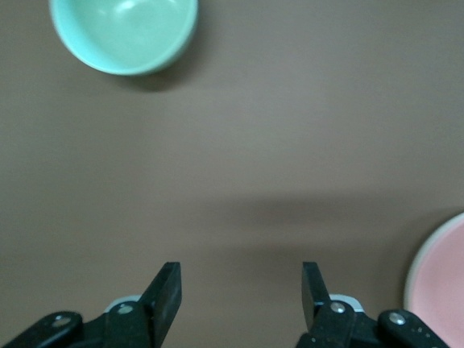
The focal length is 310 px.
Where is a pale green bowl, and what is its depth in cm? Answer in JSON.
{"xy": [123, 14], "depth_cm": 32.7}
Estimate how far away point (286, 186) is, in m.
0.34
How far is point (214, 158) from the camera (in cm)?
34.1
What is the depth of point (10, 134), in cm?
35.5
